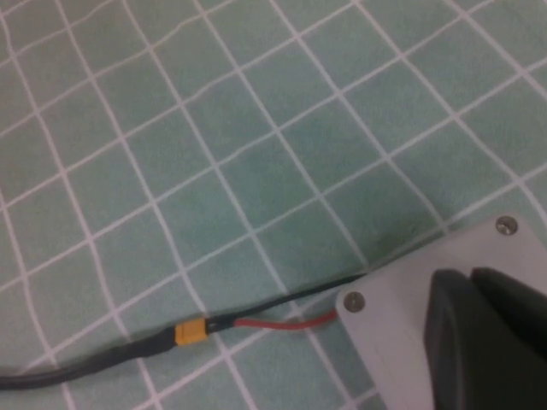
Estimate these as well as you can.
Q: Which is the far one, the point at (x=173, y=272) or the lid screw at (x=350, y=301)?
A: The point at (x=173, y=272) is the farther one.
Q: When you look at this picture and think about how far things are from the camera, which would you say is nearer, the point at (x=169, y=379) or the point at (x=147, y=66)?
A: That would be the point at (x=169, y=379).
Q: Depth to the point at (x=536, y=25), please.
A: 28.0 centimeters, roughly.
